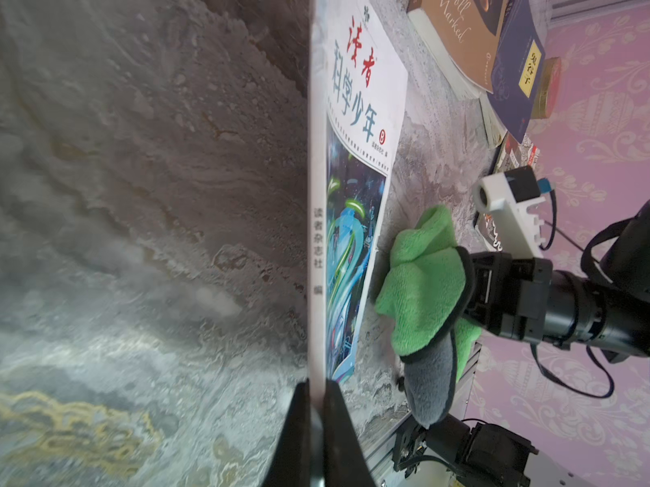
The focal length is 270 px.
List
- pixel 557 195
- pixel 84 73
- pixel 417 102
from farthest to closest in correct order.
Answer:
pixel 557 195
pixel 417 102
pixel 84 73

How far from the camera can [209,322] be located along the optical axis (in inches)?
6.41

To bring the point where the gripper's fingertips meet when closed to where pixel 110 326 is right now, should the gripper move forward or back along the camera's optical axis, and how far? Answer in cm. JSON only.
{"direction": "forward", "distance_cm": 3.1}

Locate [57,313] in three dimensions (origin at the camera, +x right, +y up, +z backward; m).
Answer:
(-0.113, -0.028, -0.112)

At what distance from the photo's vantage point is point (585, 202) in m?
0.580

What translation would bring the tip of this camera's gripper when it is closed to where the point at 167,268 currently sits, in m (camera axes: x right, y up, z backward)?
(-0.080, 0.037, -0.044)

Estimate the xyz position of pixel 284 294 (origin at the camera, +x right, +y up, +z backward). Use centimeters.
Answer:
(-3.0, -3.5, -20.1)

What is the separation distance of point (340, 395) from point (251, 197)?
11.7 cm

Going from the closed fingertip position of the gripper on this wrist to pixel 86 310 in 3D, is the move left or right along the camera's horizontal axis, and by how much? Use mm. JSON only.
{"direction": "left", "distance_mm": 104}

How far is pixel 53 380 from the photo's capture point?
0.116 meters

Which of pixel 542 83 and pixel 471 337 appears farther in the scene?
pixel 542 83

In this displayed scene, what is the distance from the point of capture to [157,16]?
0.115 metres

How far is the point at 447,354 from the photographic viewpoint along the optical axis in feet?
0.788

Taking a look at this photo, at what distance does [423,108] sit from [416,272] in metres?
0.159

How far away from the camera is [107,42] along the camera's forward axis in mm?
106

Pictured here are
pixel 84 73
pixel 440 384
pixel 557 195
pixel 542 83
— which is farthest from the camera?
pixel 557 195

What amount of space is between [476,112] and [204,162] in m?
0.391

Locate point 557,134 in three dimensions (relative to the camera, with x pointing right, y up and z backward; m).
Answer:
(0.512, 0.226, -0.609)

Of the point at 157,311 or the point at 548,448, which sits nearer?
the point at 157,311

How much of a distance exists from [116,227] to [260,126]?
0.292 feet

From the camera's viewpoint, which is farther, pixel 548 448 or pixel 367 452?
pixel 548 448

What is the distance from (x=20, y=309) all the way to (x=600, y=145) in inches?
33.39

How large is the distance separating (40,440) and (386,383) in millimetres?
325

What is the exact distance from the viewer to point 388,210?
0.905ft

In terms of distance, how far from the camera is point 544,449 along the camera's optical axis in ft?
2.086

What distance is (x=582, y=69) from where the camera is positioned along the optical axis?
57.8cm

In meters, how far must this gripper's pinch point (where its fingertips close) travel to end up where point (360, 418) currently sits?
0.275
